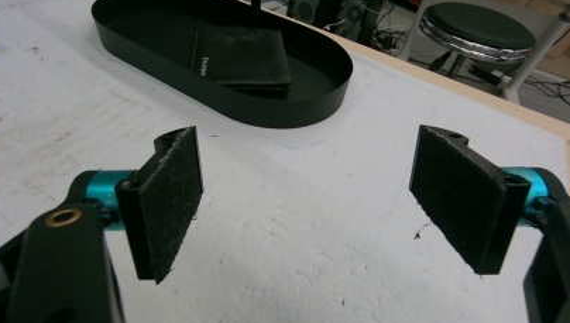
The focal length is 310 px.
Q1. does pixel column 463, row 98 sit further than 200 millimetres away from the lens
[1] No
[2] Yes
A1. 2

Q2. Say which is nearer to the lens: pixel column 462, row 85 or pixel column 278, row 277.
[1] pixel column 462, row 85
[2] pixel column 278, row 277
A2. 2

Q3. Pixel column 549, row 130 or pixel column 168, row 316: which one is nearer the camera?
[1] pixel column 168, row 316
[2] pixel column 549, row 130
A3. 1

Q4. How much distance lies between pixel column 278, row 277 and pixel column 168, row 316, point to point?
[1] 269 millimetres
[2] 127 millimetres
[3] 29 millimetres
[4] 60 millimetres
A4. 4

